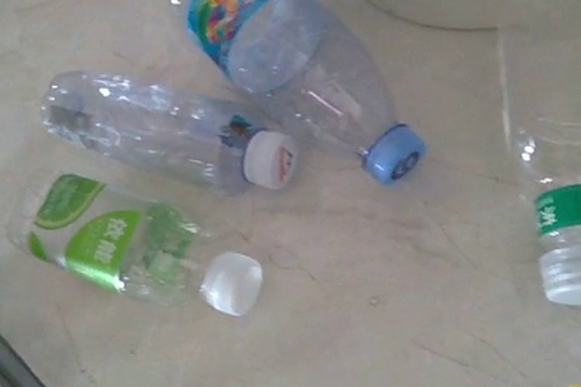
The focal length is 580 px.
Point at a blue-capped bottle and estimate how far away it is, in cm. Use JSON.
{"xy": [283, 49], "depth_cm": 31.9}
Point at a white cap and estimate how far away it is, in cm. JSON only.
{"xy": [270, 159], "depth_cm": 32.3}
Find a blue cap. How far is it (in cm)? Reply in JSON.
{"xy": [397, 149], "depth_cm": 29.6}
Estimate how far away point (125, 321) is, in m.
0.366
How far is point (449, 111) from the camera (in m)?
0.339
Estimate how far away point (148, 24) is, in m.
0.458
